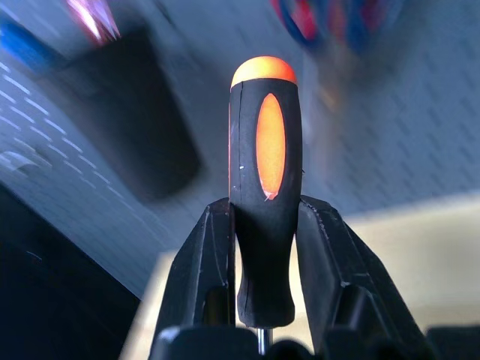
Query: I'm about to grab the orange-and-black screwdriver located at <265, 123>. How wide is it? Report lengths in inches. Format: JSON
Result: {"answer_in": 0.9}
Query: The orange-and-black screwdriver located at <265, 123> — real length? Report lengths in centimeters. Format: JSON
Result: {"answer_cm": 9.1}
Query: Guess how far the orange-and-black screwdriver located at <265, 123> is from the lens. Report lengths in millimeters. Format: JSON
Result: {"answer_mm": 92}
